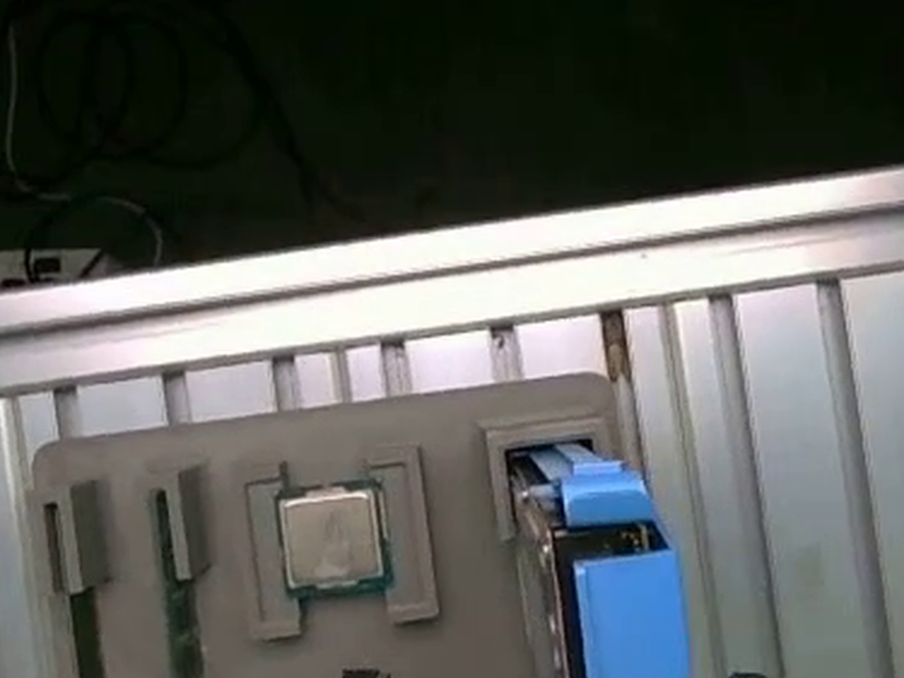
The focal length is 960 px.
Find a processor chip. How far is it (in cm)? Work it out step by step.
Position in the image: (333, 524)
Endpoints: (327, 489), (339, 592)
Apparent span = √((339 − 327)² + (592 − 489)²) = 104 px
True span ≈ 3.5 cm
Distance = focal length × true span / apparent span = 960 × 3.5 / 104 = 32.3 cm
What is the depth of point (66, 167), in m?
1.175
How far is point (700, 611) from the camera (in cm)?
34.4
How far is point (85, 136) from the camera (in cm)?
117.6
